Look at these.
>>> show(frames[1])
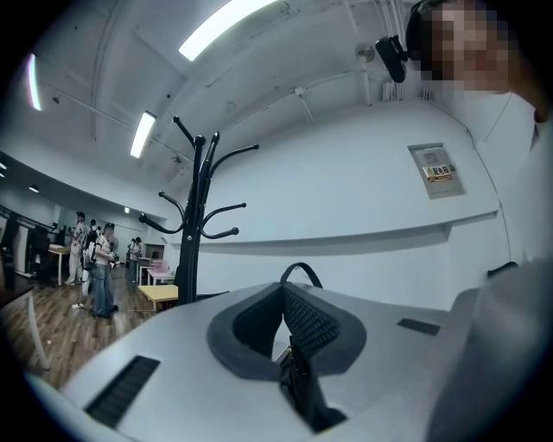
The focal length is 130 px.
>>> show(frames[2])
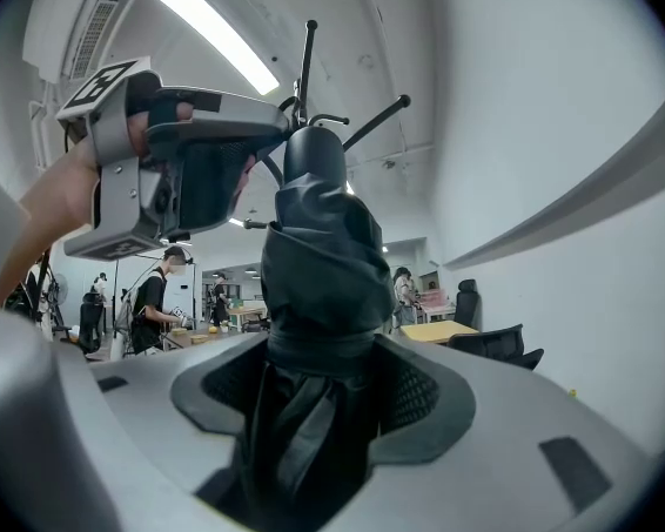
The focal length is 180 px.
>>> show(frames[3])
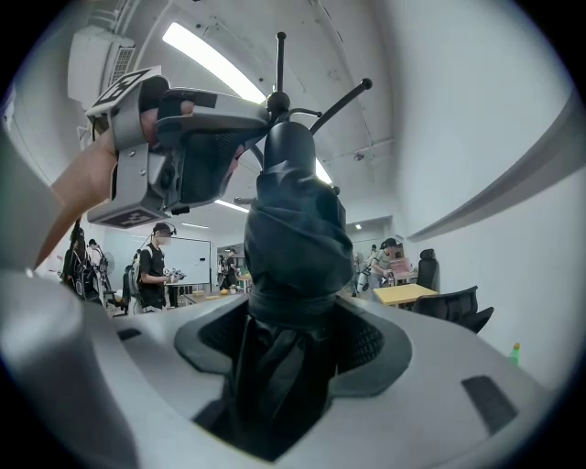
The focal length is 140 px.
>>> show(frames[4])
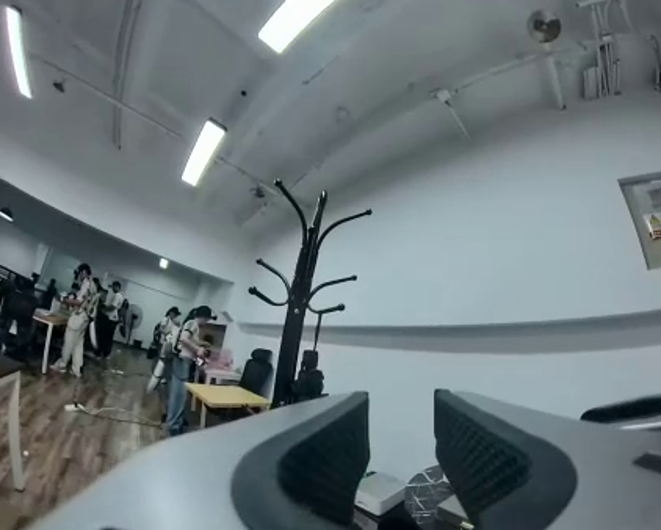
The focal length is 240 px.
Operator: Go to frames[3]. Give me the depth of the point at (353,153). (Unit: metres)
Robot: approximately 2.35 meters
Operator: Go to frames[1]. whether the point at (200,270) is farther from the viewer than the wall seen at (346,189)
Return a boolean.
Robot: true
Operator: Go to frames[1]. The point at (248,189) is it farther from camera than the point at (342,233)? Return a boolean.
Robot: true
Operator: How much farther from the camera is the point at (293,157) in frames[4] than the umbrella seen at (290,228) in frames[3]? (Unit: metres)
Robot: 2.72 meters
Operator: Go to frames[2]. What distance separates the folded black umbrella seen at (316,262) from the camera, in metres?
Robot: approximately 0.09 meters
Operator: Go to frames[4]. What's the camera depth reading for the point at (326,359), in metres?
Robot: approximately 2.13 meters
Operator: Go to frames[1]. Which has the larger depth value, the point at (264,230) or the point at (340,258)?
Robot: the point at (264,230)
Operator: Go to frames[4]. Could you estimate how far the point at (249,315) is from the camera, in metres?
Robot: approximately 3.51 meters
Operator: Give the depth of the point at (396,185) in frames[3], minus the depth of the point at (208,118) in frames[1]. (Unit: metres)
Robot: 0.87 meters
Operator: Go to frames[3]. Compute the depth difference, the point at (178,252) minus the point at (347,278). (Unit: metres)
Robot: approximately 2.20 meters
